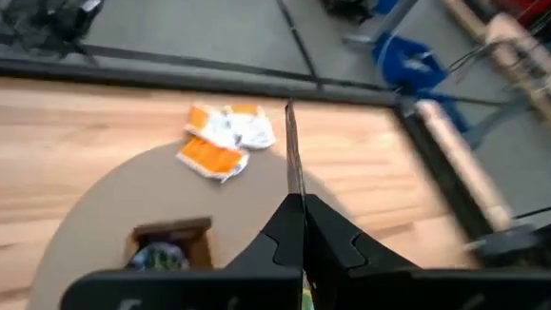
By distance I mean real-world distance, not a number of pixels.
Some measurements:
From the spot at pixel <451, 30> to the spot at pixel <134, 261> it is 437.9 cm.
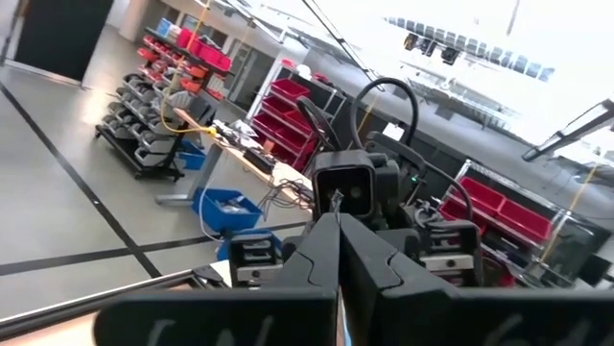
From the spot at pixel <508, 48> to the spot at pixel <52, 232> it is 431.1 cm.
